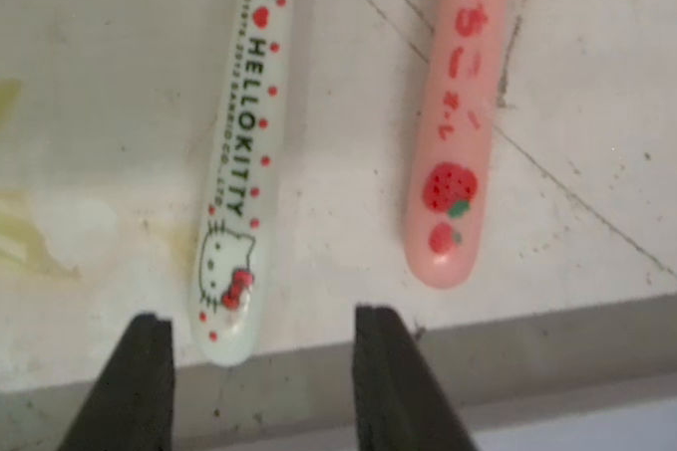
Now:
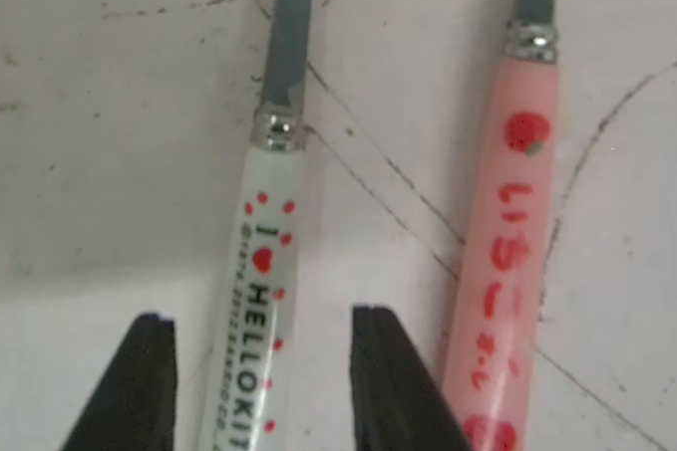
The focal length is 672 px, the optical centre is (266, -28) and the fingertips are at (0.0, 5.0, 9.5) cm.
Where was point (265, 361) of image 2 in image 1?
[262, 104]
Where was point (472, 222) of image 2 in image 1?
[440, 7]
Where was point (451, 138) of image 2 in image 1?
out of view
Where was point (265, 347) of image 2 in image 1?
[262, 92]
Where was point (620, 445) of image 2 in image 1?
[576, 223]
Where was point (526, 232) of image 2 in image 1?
[486, 4]
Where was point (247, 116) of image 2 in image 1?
out of view
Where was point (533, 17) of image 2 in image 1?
out of view
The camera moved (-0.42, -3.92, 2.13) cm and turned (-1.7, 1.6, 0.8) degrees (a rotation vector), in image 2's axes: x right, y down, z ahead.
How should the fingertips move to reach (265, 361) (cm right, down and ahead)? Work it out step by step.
In image 1: (262, 104)
Lens distortion: small
Corrected for the turn = (262, 104) rotated by (1.7, -1.6, -0.8) degrees = (245, 84)
Shift in y = 84 - 361 = -277 px
Pixels from centre = 84 - (-28) = 112 px
Depth = (focal length × move down - pixels from centre × move ahead) / shift = (672 × (-3.92) - 112 × 2.13) / (-277) = (-2634.24 - 238.56) / (-277) = -2872.8 / (-277) = 10.4 cm
Right of the camera ≈ 0.0 cm
Down from the camera ≈ 5.7 cm
Offset = (right, down, depth) - fingertips = (0.0, 5.7, 10.4) - (0.0, 5.0, 9.5) = (0.0, 0.7, 0.9) cm
Would the fingertips close on that exact spot? maybe
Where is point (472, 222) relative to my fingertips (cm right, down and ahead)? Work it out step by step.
In image 1: (440, 7)
Lens distortion: small
Corrected for the turn = (440, 7) rotated by (1.7, -1.6, -0.8) degrees = (420, -15)
Shift in y = -15 - 222 = -237 px
Pixels from centre = -15 - (-28) = 13 px
Depth = (focal length × move down - pixels from centre × move ahead) / shift = (672 × (-3.92) - 13 × 2.13) / (-237) = (-2634.24 - 27.69) / (-237) = -2661.93 / (-237) = 11.2 cm
Right of the camera ≈ 3.4 cm
Down from the camera ≈ 3.9 cm
Offset = (right, down, depth) - fingertips = (3.4, 3.9, 11.2) - (0.0, 5.0, 9.5) = (3.4, -1.1, 1.7) cm
Would the fingertips close on that exact spot? no
